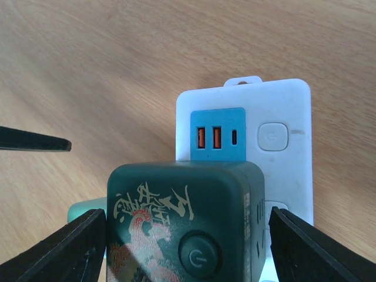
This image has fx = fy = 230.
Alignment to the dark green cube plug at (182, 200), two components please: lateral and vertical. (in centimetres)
left 0.2 centimetres and up 1.9 centimetres

